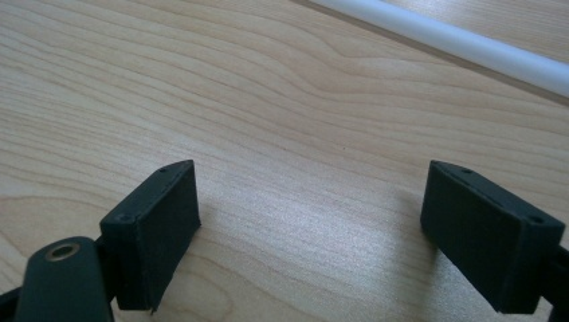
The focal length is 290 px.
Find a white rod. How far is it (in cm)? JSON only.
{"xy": [526, 66], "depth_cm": 13.1}
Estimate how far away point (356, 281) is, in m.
0.093
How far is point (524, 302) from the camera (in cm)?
6.1
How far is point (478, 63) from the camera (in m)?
0.139
